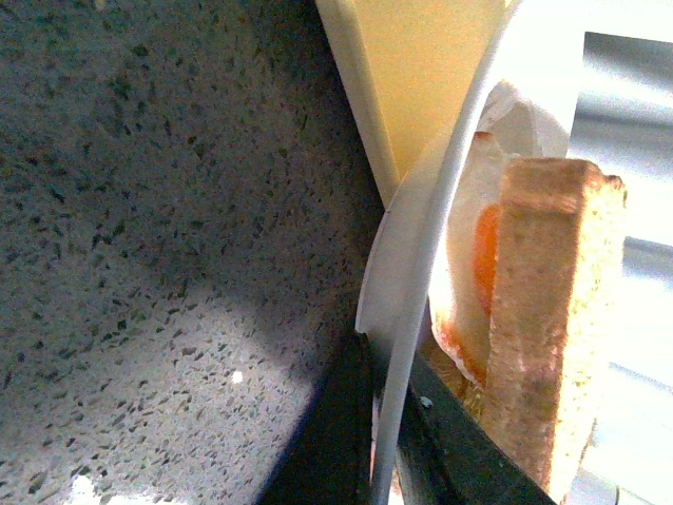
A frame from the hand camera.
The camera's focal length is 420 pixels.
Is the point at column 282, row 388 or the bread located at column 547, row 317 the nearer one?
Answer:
The bread located at column 547, row 317.
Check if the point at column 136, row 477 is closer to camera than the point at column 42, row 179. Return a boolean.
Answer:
False
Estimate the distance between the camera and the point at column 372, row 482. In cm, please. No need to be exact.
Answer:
7 centimeters.
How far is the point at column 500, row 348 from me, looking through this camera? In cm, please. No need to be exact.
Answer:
11 centimeters.
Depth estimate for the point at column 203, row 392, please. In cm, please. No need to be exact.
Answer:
10 centimeters.
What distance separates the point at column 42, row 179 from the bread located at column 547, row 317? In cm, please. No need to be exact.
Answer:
11 centimeters.
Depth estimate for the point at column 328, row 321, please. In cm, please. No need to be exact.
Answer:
14 centimeters.
